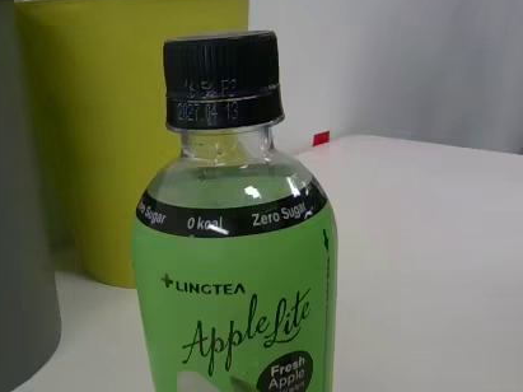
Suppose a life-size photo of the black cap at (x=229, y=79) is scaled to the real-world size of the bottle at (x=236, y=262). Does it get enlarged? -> yes
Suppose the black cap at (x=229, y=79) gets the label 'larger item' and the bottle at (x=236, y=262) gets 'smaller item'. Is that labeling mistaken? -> yes
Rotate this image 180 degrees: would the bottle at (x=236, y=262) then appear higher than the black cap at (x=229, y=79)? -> yes
